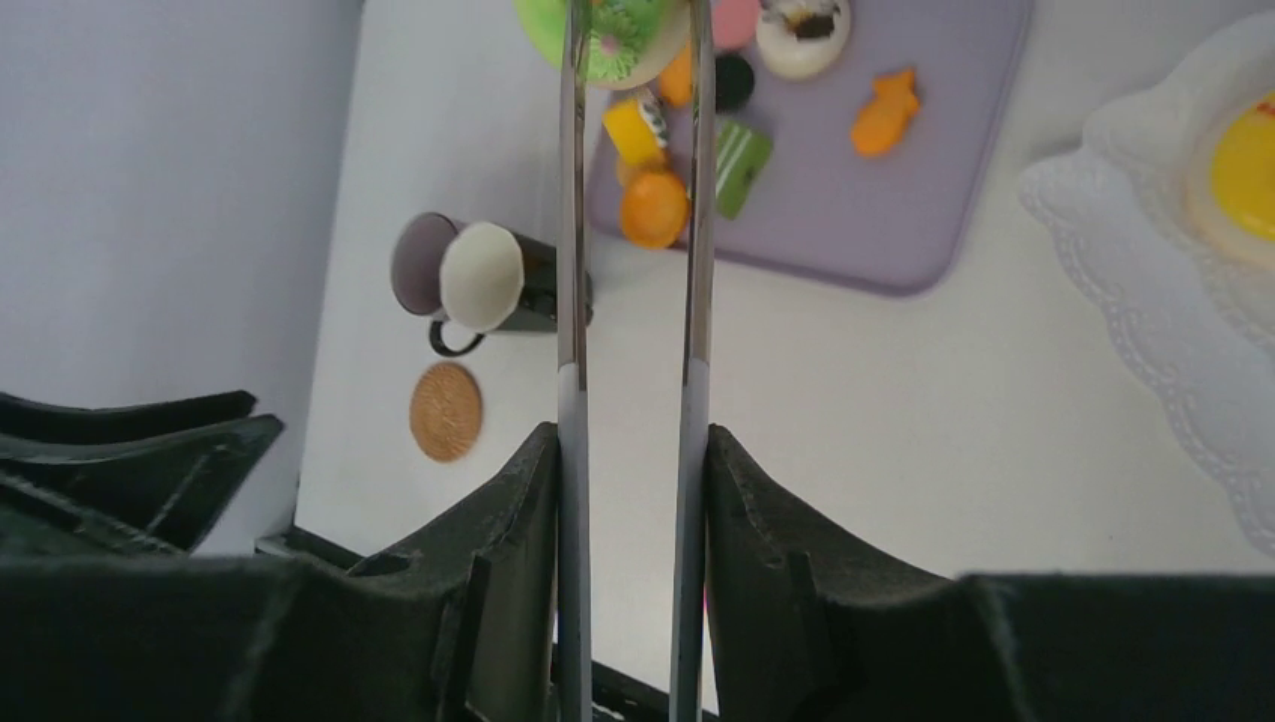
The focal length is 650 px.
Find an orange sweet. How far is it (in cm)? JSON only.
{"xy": [653, 203], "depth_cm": 51.3}
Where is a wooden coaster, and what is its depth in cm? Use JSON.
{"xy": [444, 414], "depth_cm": 65.1}
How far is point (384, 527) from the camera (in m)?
0.694
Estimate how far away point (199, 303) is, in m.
0.728
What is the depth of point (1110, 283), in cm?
37.6
